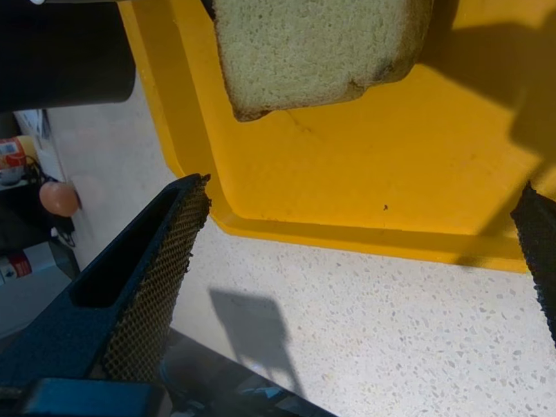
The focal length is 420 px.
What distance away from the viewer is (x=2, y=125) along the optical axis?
0.835 meters

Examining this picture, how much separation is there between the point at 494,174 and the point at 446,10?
7.5 cm

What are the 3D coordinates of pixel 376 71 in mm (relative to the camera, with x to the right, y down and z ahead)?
(41, -57, 171)

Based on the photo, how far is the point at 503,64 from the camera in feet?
0.536

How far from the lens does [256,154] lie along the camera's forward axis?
0.309 metres

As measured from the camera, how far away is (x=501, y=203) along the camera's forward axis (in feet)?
0.594

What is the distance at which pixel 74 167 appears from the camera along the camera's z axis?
66.0cm

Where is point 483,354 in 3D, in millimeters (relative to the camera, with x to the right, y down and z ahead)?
(114, 81, 216)

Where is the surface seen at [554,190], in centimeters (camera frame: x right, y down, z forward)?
(11.7, -0.8, 16.2)

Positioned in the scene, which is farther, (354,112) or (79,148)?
(79,148)

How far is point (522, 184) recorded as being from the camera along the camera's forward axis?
17.2 centimetres

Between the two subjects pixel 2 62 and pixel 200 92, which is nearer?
pixel 200 92

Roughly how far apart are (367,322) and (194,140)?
209mm

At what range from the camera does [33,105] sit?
42.3 centimetres

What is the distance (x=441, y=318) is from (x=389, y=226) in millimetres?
62

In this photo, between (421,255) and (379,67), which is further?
(421,255)

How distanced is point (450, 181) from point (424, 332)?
0.329ft

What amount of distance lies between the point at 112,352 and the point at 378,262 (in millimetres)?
203

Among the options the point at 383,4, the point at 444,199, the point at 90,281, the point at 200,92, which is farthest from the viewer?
the point at 200,92

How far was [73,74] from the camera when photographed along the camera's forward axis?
411 mm

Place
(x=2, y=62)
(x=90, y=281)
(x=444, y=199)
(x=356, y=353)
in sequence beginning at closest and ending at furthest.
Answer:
(x=90, y=281)
(x=444, y=199)
(x=356, y=353)
(x=2, y=62)

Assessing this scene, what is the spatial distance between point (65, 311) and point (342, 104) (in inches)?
7.47

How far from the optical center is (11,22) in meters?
0.371
